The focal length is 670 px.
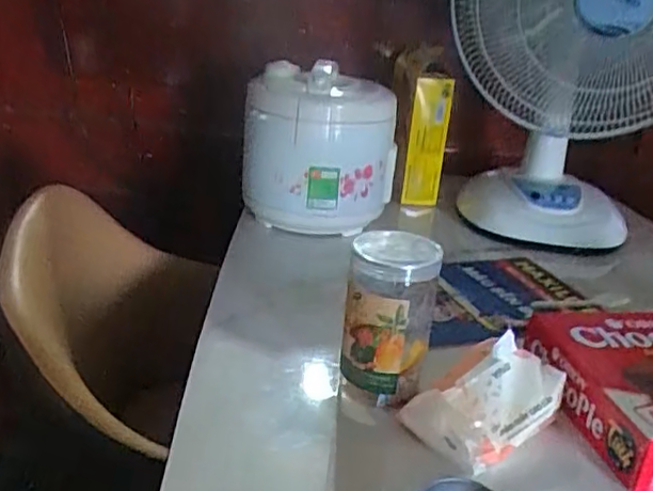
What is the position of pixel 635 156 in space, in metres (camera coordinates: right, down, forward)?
(0.712, -0.205, 1.536)

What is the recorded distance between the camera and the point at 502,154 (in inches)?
55.29

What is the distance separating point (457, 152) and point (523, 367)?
36.13 inches

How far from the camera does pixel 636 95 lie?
3.112 ft

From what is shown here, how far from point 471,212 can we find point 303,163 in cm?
34.4

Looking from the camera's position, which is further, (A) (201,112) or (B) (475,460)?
(A) (201,112)

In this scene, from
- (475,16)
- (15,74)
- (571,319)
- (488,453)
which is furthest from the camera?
(15,74)

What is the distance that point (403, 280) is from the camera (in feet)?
1.96

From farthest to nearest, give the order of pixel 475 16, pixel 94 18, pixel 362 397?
pixel 94 18 → pixel 475 16 → pixel 362 397

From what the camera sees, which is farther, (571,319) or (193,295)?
(193,295)

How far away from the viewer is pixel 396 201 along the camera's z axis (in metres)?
1.30

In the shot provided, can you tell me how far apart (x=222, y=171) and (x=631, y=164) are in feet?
3.13

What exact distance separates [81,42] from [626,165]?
3.870 ft

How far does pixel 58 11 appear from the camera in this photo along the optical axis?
1.23 m

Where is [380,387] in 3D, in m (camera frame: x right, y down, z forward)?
(0.052, 0.136, 0.638)

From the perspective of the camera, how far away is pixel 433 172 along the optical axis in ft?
3.81

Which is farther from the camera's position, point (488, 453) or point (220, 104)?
point (220, 104)

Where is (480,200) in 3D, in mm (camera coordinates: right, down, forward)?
(269, -79, 1165)

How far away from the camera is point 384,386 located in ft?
2.09

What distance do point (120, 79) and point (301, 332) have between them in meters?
0.56

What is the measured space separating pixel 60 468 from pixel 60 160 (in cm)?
87.1

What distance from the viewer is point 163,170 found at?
1.21m

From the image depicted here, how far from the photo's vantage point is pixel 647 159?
1.51 m
